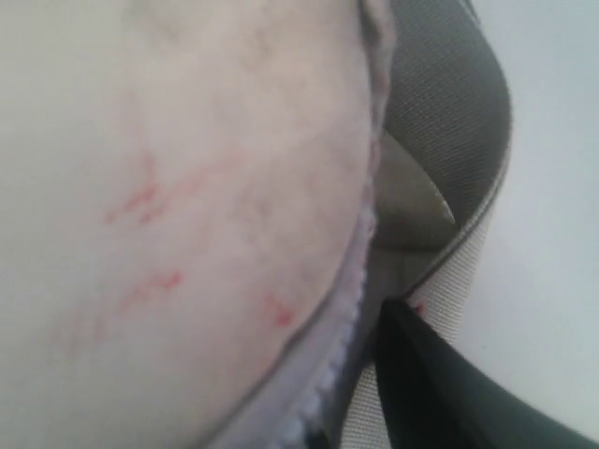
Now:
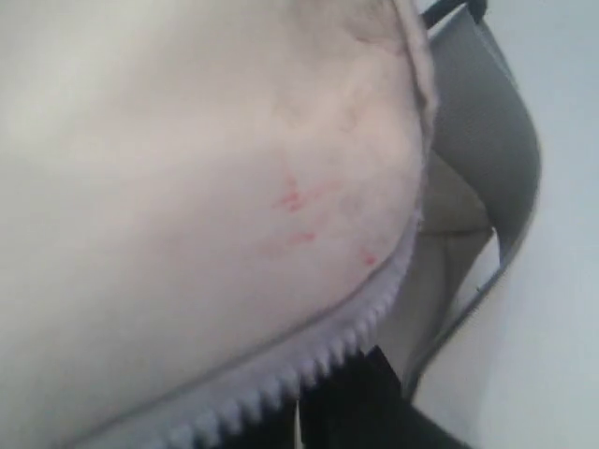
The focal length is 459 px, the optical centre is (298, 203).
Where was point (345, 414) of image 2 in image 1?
on the gripper
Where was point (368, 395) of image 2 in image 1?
on the gripper
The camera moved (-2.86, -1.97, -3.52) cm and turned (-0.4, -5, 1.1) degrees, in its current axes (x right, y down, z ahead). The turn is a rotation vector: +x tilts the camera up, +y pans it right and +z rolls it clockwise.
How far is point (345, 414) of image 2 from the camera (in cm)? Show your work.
Same point in image 1: it moves with the camera, so can't triangulate
Depth ≈ 6.8 cm
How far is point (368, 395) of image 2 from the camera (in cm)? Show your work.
Same point in image 1: it moves with the camera, so can't triangulate
Depth ≈ 7.4 cm
